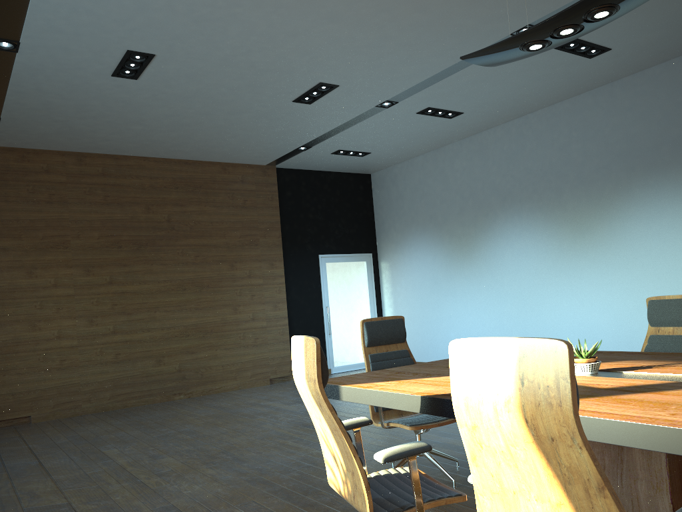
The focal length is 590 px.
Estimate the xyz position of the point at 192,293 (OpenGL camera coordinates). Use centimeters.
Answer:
(-232, -15, -921)

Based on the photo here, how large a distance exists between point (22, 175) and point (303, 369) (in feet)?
23.5

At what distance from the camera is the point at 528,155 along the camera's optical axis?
8.42 m

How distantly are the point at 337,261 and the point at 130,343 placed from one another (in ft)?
13.1

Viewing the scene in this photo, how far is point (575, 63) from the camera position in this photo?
6.62 metres

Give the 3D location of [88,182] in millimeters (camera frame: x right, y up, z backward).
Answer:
(-3632, 1449, -8478)

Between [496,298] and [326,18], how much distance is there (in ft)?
17.4

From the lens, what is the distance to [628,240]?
7261 mm

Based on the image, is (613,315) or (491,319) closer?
(613,315)

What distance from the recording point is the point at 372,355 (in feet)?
14.1

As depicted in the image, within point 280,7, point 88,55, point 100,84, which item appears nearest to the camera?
point 280,7

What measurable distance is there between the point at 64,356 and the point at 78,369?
0.26m

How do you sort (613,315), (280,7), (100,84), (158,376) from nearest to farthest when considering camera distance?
1. (280,7)
2. (100,84)
3. (613,315)
4. (158,376)

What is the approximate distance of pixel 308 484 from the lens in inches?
163

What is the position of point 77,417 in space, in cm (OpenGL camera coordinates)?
(-358, -182, -801)

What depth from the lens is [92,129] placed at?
7522 mm

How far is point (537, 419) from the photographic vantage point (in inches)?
57.0

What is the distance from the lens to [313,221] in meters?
10.7

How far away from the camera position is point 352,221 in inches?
439

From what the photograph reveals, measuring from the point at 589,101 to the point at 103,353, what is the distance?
7439 mm

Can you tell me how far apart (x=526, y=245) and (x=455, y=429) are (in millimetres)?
3932

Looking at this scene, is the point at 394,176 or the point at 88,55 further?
the point at 394,176

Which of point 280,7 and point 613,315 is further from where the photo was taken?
point 613,315
